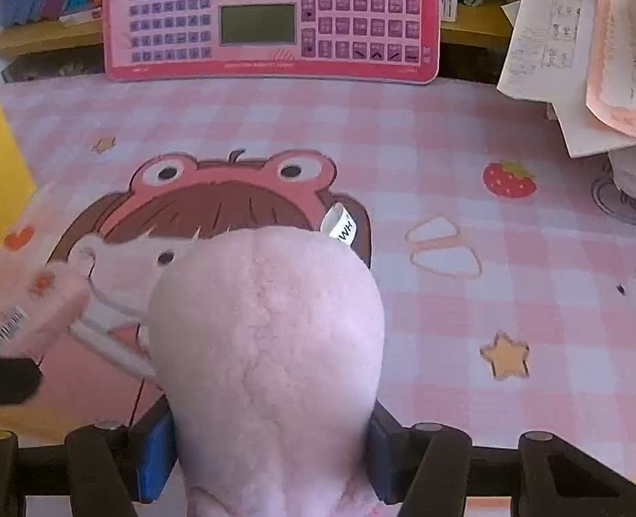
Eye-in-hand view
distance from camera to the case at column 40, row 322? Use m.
0.159
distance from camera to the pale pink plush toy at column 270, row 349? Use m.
0.115
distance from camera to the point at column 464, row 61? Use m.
0.438
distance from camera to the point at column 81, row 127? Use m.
0.401
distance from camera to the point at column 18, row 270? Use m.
0.285
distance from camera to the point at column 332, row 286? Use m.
0.130
